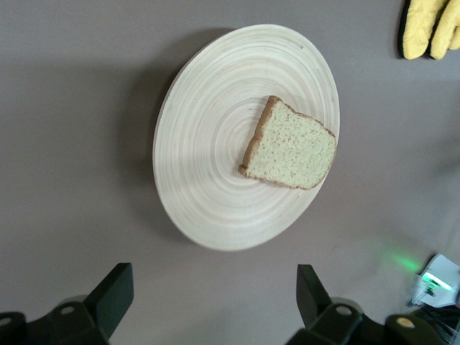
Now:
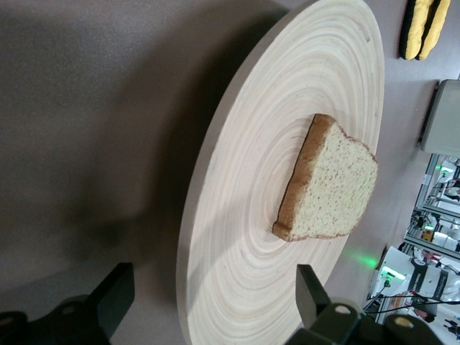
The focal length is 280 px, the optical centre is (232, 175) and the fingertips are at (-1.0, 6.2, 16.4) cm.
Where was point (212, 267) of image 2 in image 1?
[184, 184]
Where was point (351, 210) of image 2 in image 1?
[310, 170]
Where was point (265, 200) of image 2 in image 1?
[229, 147]
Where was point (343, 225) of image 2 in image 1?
[302, 180]
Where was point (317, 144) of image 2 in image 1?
[267, 114]
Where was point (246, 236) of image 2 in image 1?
[213, 168]
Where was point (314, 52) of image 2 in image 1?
[251, 56]
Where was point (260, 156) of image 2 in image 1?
[219, 116]
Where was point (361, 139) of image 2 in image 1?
[318, 117]
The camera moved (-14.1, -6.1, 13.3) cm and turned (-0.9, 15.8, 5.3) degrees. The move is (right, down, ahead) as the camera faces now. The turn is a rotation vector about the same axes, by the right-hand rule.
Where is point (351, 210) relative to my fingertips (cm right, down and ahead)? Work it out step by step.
Match in image 1: (310, 170)
Lens distortion: small
With the camera's turn undone = (310, 170) rotated by (0.9, -15.8, -5.3) degrees = (230, 162)
Shift in x = 230 - 351 = -121 px
Pixels from centre = 230 - 232 = -2 px
Depth = (focal length * move right - pixels from centre * move ahead) / shift = (280 * (-14.1) - (-2) * 13.3) / (-121) = (-3948 - (-26.6)) / (-121) = -3921.4 / (-121) = 32.4 cm
Right of the camera = (x - centre x) * depth / focal length = (351 - 232) * 32.4 / 280 = 13.8 cm
Down from the camera = (y - centre y) * depth / focal length = (210 - 175) * 32.4 / 280 = 4.0 cm
From the fingertips = (right, down, depth) - fingertips = (13.8, 4.0, 32.4) - (-1.0, 6.2, 16.4) = (14.8, -2.2, 16.0) cm
Between the fingers? no
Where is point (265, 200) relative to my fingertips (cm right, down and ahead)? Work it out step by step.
Match in image 1: (229, 147)
Lens distortion: small
With the camera's turn undone = (229, 147) rotated by (0.9, -15.8, -5.3) degrees = (147, 145)
Shift in x = 147 - 265 = -118 px
Pixels from centre = 147 - 232 = -85 px
Depth = (focal length * move right - pixels from centre * move ahead) / shift = (280 * (-14.1) - (-85) * 13.3) / (-118) = (-3948 - (-1130.5)) / (-118) = -2817.5 / (-118) = 23.9 cm
Right of the camera = (x - centre x) * depth / focal length = (265 - 232) * 23.9 / 280 = 2.8 cm
Down from the camera = (y - centre y) * depth / focal length = (200 - 175) * 23.9 / 280 = 2.1 cm
From the fingertips = (right, down, depth) - fingertips = (2.8, 2.1, 23.9) - (-1.0, 6.2, 16.4) = (3.8, -4.1, 7.5) cm
Between the fingers? no
